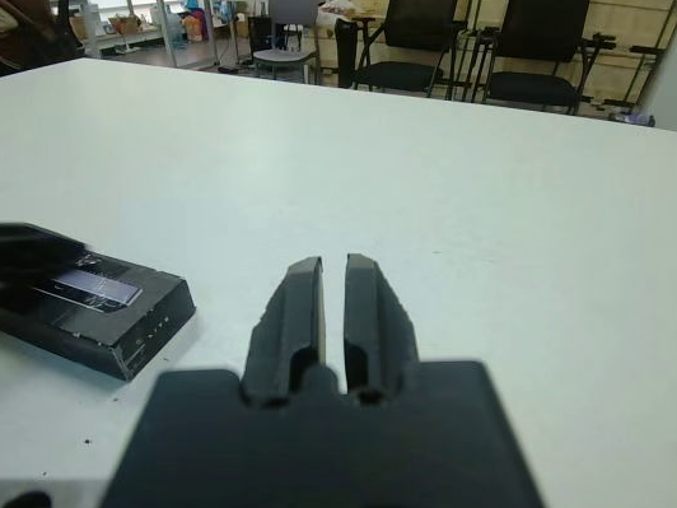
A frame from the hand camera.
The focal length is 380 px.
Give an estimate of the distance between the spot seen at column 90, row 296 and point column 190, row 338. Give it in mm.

55 millimeters.

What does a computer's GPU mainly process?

Graphics

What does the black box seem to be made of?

Cardboard

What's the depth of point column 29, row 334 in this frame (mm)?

192 millimeters.

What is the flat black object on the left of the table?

A black box

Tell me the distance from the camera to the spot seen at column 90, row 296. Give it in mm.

195 millimeters.

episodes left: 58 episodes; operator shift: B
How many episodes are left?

There are 58 episodes left.

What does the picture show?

A dark two-fingered gripper is over a white table with a black box on the left and chairs in the background.

